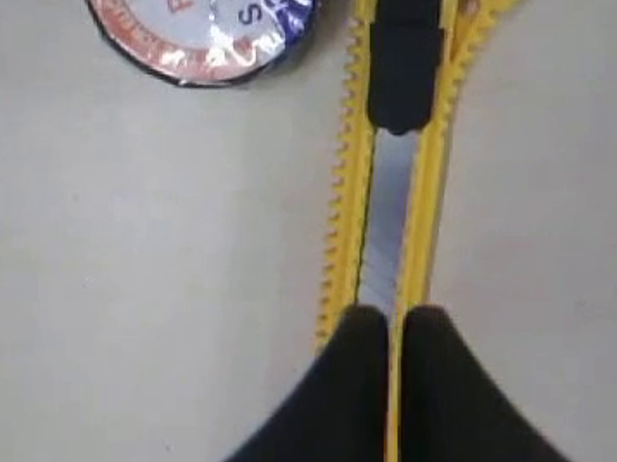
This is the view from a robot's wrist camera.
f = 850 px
Operator: Is a yellow-black utility knife visible? Return a boolean.
Robot: true
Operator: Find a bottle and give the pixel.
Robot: not in view
